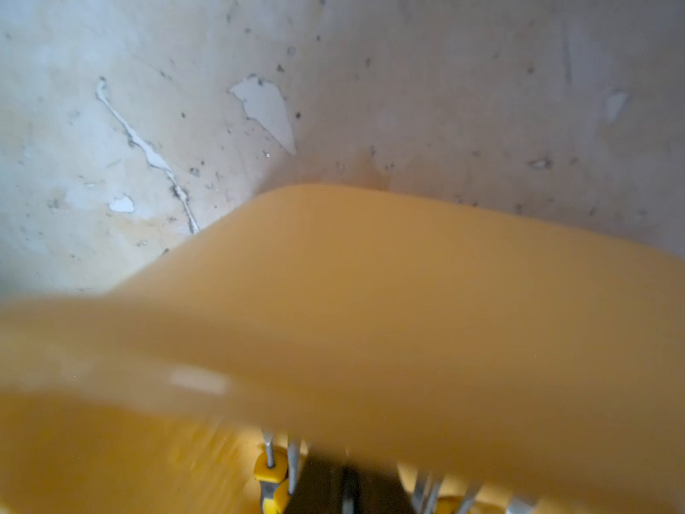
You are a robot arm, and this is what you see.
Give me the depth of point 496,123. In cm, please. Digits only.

6.6

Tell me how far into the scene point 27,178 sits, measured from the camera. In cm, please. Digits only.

9.9

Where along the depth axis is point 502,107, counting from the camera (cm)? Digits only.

6.4

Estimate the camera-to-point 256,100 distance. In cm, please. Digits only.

7.3

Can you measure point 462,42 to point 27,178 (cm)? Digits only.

14.2

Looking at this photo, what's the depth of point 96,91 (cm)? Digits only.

7.9

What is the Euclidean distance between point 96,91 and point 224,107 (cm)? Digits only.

3.9

